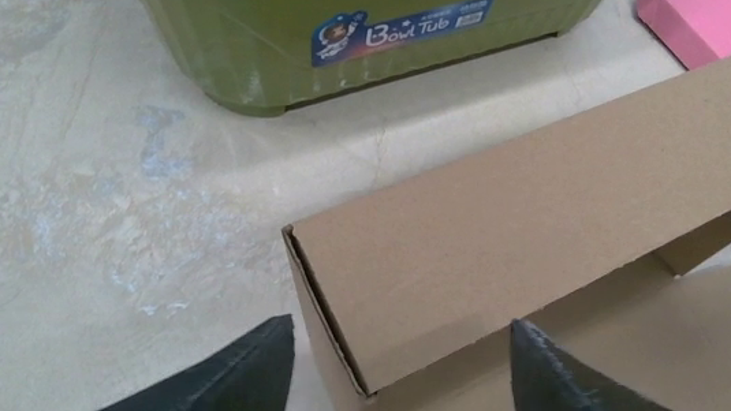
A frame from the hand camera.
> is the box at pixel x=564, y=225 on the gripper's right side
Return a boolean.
true
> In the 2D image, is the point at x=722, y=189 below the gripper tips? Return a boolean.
False.
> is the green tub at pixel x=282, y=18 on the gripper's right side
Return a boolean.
false
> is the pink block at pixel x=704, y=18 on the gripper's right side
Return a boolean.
true
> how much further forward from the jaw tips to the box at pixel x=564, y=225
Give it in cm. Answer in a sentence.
Along where the gripper points, the separation between its tips and the box at pixel x=564, y=225 is 4.8 cm.
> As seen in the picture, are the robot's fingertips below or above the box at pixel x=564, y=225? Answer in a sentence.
In the picture, the robot's fingertips are below the box at pixel x=564, y=225.
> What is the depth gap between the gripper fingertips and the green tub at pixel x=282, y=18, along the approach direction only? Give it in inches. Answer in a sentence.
Only counting the approach direction, the green tub at pixel x=282, y=18 is forward of the fingertip plane by 7.2 in.
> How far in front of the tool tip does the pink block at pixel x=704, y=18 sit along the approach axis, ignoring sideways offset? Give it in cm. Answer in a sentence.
The along-axis distance from the fingertips to the pink block at pixel x=704, y=18 works out to 36.0 cm.
